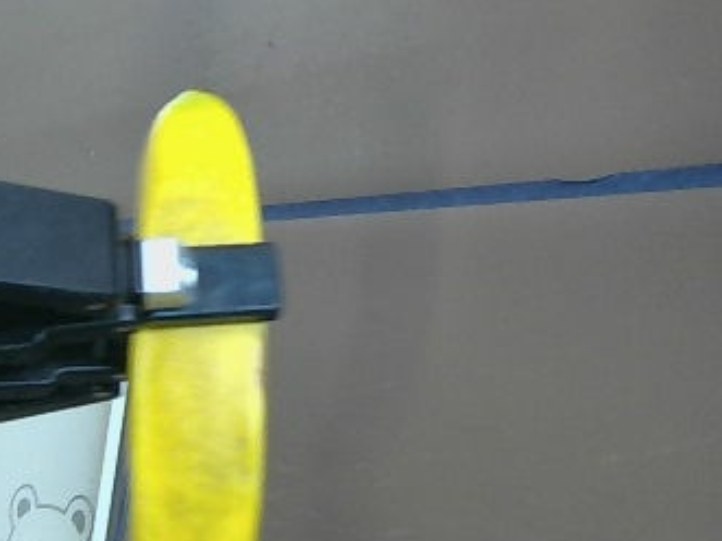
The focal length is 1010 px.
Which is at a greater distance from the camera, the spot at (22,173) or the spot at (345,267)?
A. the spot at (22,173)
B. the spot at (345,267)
A. the spot at (22,173)

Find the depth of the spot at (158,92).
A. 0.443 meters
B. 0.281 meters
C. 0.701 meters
C. 0.701 meters

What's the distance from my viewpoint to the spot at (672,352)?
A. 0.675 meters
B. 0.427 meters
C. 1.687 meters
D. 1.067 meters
B. 0.427 meters

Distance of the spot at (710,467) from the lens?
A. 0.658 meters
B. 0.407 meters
B. 0.407 meters

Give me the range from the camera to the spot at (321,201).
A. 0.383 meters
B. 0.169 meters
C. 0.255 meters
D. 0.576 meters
D. 0.576 meters

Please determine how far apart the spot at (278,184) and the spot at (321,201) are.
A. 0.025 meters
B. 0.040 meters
B. 0.040 meters

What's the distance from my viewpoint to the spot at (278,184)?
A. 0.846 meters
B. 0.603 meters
B. 0.603 meters

